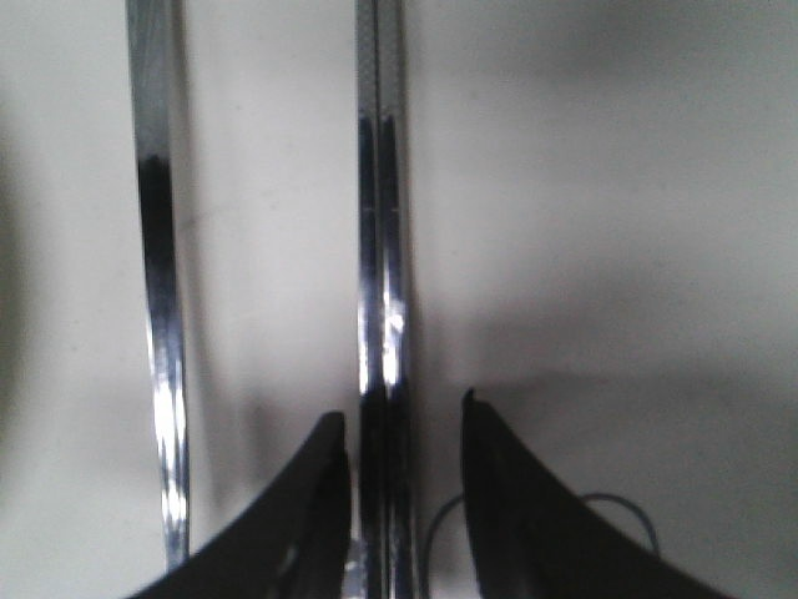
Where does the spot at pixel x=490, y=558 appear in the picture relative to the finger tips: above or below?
below
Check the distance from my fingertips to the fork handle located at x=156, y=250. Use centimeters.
6.7 centimeters
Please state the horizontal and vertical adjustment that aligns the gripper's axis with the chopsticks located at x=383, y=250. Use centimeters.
0.6 centimeters left / 3.4 centimeters up
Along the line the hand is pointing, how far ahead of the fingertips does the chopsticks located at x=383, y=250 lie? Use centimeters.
2.1 centimeters
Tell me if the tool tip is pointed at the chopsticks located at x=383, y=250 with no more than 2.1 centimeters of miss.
no
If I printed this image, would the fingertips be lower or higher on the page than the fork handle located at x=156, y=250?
lower
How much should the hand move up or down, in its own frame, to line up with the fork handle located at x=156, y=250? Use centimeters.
3.3 centimeters up
